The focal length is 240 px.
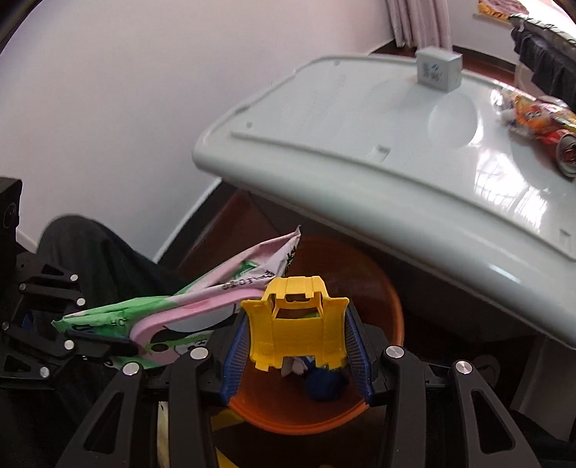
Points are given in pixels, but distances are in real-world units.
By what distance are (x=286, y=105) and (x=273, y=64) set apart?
56.5 centimetres

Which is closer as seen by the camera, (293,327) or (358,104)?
(293,327)

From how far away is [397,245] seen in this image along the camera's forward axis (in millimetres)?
175

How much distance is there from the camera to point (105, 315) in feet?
0.352

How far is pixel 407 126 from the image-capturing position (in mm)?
246

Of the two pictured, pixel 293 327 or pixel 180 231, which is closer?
pixel 293 327

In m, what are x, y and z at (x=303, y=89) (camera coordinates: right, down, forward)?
(0.026, -0.278, 0.394)

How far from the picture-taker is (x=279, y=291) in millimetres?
107

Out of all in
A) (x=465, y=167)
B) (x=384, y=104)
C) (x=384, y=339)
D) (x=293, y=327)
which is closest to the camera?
(x=384, y=339)

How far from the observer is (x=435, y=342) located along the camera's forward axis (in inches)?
15.52

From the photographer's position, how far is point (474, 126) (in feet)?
0.710

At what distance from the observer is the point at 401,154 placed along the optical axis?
220 mm

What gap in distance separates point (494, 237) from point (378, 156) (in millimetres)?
141

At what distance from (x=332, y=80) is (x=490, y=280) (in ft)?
1.408

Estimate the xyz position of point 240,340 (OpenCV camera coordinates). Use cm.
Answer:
(-1.9, 4.2, 8.7)

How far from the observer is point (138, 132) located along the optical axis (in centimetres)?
50.5

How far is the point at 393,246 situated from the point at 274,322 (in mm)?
125

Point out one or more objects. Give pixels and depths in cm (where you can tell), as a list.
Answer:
- orange snack bag [548,117]
- grey table [373,144]: 24.1 cm
- red can [570,155]
- small white box [439,71]: 25.1 cm
